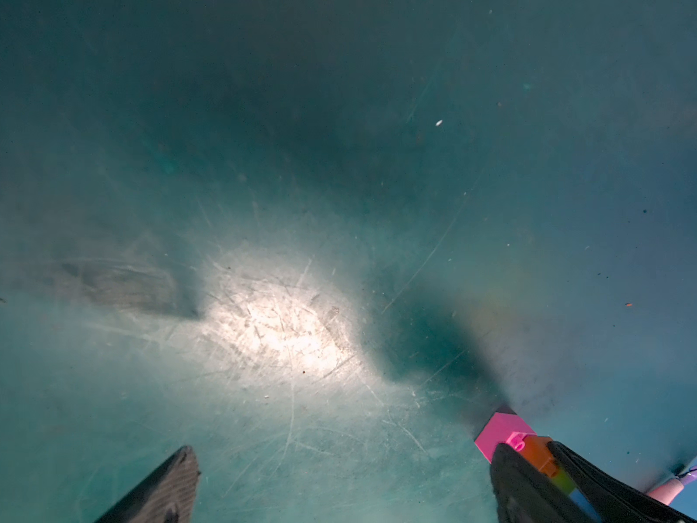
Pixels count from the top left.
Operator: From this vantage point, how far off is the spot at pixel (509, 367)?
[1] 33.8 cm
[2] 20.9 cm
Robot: 2
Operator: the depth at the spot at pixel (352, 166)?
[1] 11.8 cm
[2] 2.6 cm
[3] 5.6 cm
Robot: 1
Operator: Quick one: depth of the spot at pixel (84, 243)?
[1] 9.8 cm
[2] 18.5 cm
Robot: 1
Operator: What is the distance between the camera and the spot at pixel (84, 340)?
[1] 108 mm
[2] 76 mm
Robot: 1
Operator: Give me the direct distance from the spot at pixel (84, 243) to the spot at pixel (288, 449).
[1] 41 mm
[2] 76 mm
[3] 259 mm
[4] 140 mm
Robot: 4
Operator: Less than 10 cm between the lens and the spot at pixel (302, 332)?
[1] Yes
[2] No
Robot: 2
